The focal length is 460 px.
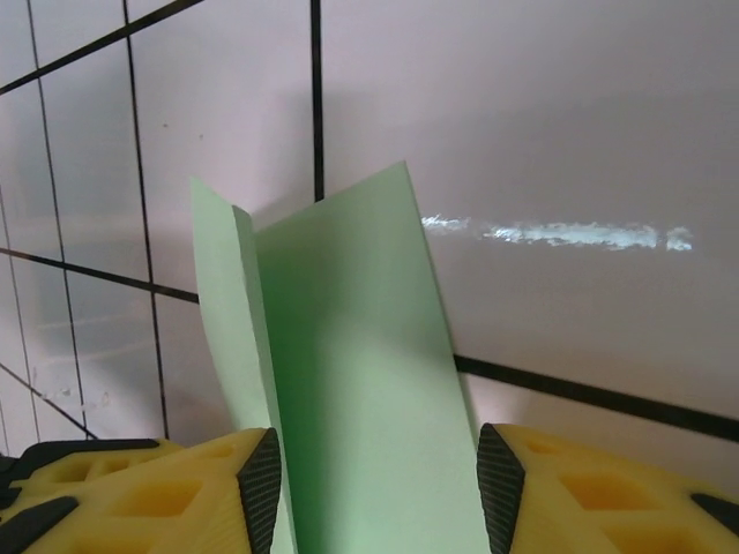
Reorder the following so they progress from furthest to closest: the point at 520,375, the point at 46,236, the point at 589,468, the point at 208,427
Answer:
the point at 46,236
the point at 208,427
the point at 520,375
the point at 589,468

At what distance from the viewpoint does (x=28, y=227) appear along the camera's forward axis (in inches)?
11.04

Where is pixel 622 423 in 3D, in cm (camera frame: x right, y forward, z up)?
(4.8, 8.5, -2.6)

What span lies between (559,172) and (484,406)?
53mm

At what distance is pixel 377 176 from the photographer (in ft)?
0.364

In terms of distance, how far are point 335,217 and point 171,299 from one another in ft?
0.316

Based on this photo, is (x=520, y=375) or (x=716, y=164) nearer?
(x=716, y=164)

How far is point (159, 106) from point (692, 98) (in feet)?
0.536

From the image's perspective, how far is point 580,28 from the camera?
0.079 metres

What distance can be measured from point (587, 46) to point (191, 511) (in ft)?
0.318

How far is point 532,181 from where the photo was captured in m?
0.088

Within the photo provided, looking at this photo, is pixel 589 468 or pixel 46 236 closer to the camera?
pixel 589 468

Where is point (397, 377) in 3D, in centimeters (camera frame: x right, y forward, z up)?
(0.7, 11.7, -2.5)

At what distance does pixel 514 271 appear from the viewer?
9.3 centimetres

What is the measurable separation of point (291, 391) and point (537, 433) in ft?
0.271

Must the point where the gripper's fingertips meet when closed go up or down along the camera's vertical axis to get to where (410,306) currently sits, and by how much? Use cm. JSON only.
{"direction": "up", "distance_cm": 2.8}

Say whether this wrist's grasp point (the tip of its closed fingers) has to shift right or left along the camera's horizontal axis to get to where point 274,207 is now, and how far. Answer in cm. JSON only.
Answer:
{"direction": "left", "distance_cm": 3.0}

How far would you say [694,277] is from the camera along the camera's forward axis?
0.075m

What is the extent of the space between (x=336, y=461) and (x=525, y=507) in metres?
0.075

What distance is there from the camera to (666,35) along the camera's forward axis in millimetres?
72

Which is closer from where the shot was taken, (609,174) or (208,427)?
(609,174)

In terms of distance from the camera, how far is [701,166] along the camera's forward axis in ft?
0.235

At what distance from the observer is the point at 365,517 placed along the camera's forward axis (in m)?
0.131

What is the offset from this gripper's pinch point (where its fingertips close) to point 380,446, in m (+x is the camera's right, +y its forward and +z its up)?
(0.001, 0.030, -0.010)

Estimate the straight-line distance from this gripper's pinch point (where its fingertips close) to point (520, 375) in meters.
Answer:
0.033

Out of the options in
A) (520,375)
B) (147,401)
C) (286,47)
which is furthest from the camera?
(147,401)

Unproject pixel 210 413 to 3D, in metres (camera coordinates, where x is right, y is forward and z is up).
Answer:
(-0.062, 0.178, -0.052)
